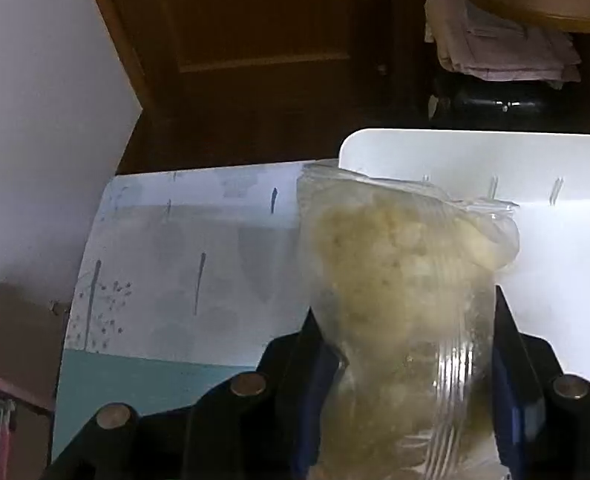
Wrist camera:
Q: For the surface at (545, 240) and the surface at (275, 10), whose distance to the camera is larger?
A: surface at (275, 10)
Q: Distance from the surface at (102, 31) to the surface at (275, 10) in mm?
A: 532
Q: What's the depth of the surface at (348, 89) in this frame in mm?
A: 1333
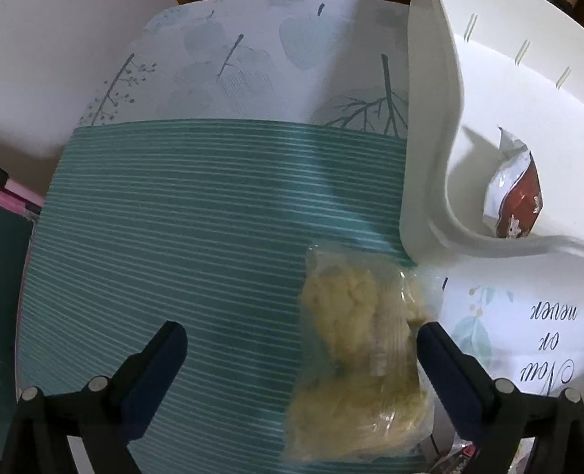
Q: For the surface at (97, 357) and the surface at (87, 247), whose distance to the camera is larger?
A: surface at (87, 247)
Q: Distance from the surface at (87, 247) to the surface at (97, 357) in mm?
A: 70
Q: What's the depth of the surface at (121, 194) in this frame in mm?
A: 159
